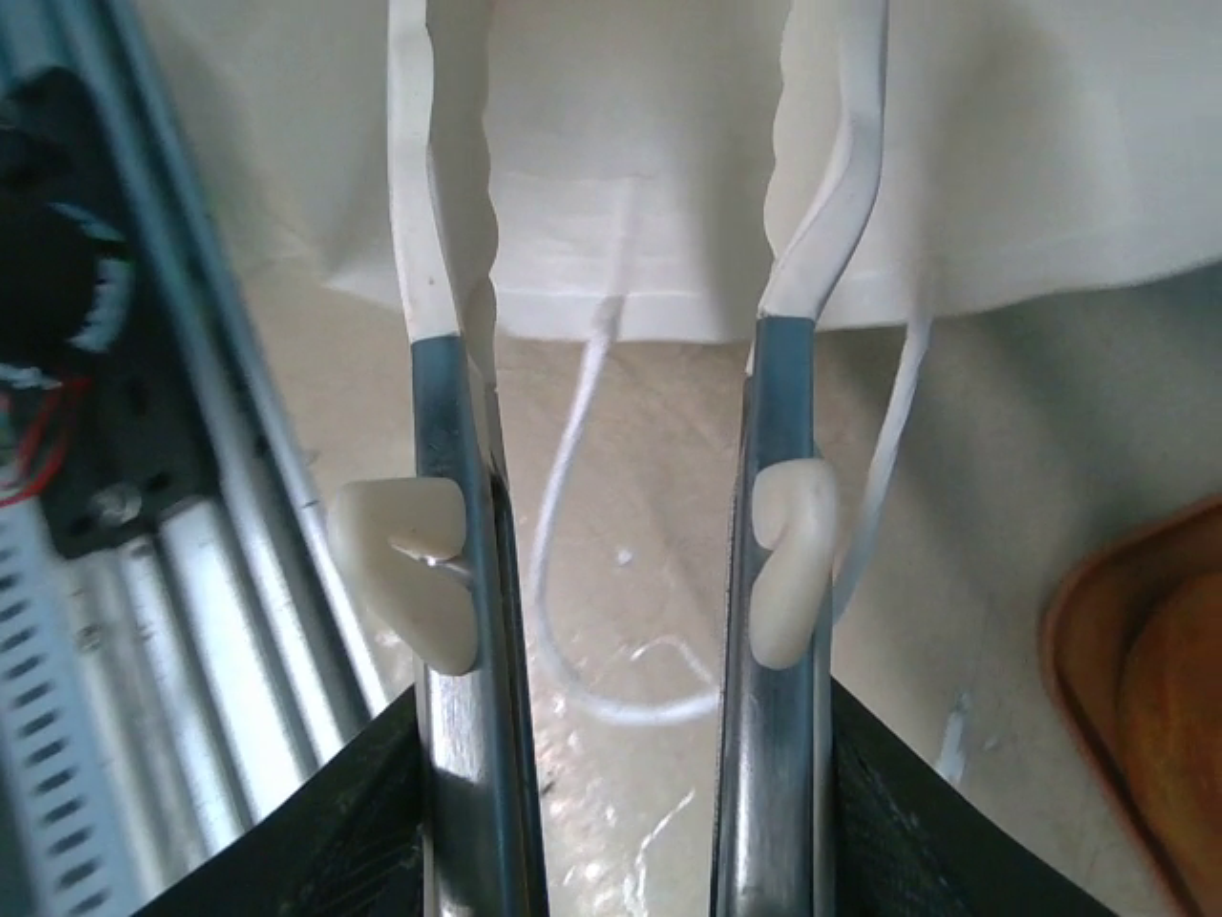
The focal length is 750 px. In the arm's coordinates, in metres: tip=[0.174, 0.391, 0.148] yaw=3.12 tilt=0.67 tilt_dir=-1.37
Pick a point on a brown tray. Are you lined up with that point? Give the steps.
Brown tray: pixel (1100, 610)
Where the gripper would land if it went straight down: (705, 635)
Error right in the image ≈ 0.108 m
Error up in the image ≈ 0.007 m
Image right, in the arm's axes = (cos(yaw), sin(yaw)) = (cos(3.12), sin(3.12)) = (-1.000, 0.022)
Image up, in the arm's axes = (-sin(yaw), cos(yaw)) = (-0.022, -1.000)
Move = error right × image right + error up × image up = 0.108 × (-1.000, 0.022) + 0.007 × (-0.022, -1.000) = (-0.108, -0.005) m
Target = tip + move = (0.174, 0.391) + (-0.108, -0.005) = (0.066, 0.386) m
Length of the move = √((-0.108)² + (-0.005)²) = 0.108 m
Lined up (within 0.02 m)? 0.108 ≥ 0.02, so no
